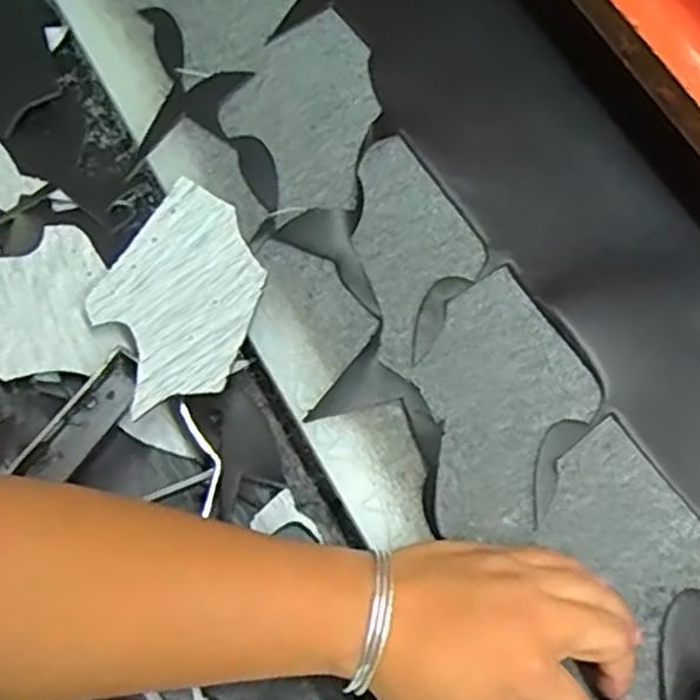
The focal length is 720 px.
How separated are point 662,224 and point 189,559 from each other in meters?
0.330

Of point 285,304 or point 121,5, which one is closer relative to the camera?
point 285,304

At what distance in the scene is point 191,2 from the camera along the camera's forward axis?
0.470 metres

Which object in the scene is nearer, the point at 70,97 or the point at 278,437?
the point at 278,437

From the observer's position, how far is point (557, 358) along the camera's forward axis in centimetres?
41.0

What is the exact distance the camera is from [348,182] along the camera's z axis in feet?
1.437

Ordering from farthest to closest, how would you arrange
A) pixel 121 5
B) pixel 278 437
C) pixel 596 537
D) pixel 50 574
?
1. pixel 121 5
2. pixel 278 437
3. pixel 596 537
4. pixel 50 574

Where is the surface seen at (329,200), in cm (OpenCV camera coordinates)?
(-1.2, -9.0, 43.4)

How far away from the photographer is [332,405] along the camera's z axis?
39.7 cm

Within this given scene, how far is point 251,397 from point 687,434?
248 mm

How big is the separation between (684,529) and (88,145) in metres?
0.428

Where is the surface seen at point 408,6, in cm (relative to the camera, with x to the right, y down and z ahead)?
(3.8, -22.5, 47.1)

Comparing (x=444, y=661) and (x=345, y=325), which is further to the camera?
(x=345, y=325)

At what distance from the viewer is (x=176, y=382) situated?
0.384 metres

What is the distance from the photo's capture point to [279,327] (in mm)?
409

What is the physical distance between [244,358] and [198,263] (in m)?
0.063

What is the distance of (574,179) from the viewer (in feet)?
1.458

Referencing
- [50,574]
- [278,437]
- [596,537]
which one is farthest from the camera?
[278,437]

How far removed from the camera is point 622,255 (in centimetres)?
42.5

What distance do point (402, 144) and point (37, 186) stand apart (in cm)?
23.0

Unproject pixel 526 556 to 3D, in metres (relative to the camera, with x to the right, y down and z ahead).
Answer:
(0.087, 0.102, 0.354)

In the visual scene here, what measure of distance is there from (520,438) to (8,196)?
33.9cm

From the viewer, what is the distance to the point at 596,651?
12.68 inches
